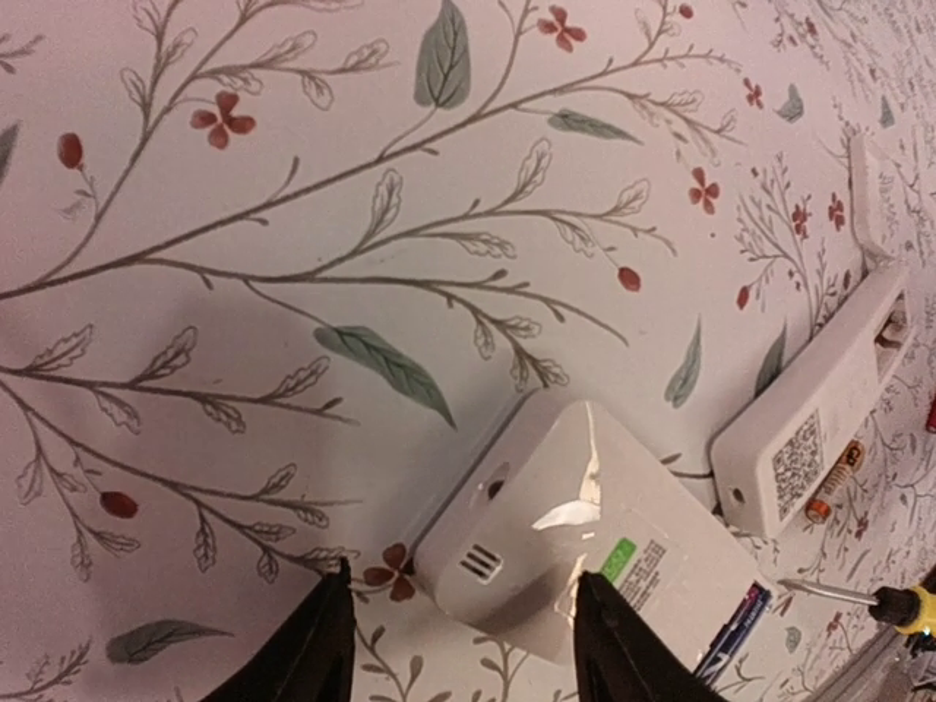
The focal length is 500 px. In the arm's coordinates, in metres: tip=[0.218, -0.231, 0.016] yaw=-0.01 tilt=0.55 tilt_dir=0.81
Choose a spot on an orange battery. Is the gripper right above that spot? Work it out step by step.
Orange battery: at (850, 461)
Going straight down, the gripper lands at: (464, 596)
Offset right in the image ≈ 0.183 m
Offset up in the image ≈ -0.004 m
Image right, in the arm's axes = (cos(yaw), sin(yaw)) = (cos(-0.01), sin(-0.01)) = (1.000, -0.010)
Image up, in the arm's axes = (-sin(yaw), cos(yaw)) = (0.010, 1.000)
Move = offset right × image right + offset up × image up = 0.183 × (1.000, -0.010) + (-0.004) × (0.010, 1.000) = (0.183, -0.006) m
New position = tip + move = (0.218, -0.231) + (0.183, -0.006) = (0.401, -0.237) m
Distance to move = √(0.183² + (-0.006)²) = 0.183 m
Lined up (within 0.02 m)? 0.183 ≥ 0.02, so no
